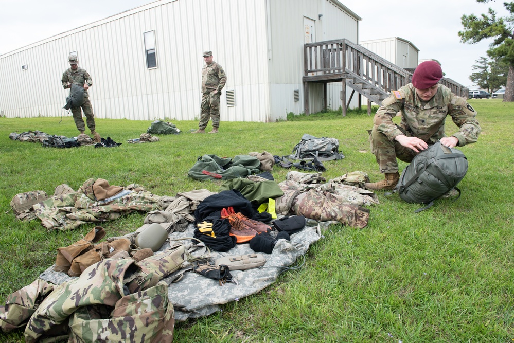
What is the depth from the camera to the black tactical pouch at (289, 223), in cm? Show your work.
Opposite edges: (275, 228), (305, 220)
True span across the line of sight ≈ 26.6 cm
Apparent span = sqrt((305 - 275)^2 + (228 - 220)^2) = 31 px
Focal length ≈ 340 px
Depth = focal length * true span / apparent span = 340 * 26.6 / 31 = 291.7 cm
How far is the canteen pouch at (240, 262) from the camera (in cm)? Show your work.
Opposite edges: (215, 265), (265, 259)
True span across the line of sight ≈ 35.0 cm
Apparent span = sqrt((265 - 215)^2 + (265 - 259)^2) = 50 px
Depth = focal length * true span / apparent span = 340 * 35.0 / 50 = 238.0 cm
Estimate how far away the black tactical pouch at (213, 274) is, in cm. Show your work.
Opposite edges: (198, 264), (231, 281)
True span across the line of sight ≈ 23.9 cm
Apparent span = sqrt((231 - 198)^2 + (281 - 264)^2) = 37 px
Depth = focal length * true span / apparent span = 340 * 23.9 / 37 = 219.6 cm
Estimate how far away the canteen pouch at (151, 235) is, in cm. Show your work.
Opposite edges: (162, 226), (141, 249)
True span across the line of sight ≈ 23.6 cm
Apparent span = sqrt((162 - 141)^2 + (249 - 226)^2) = 31 px
Depth = focal length * true span / apparent span = 340 * 23.6 / 31 = 258.8 cm
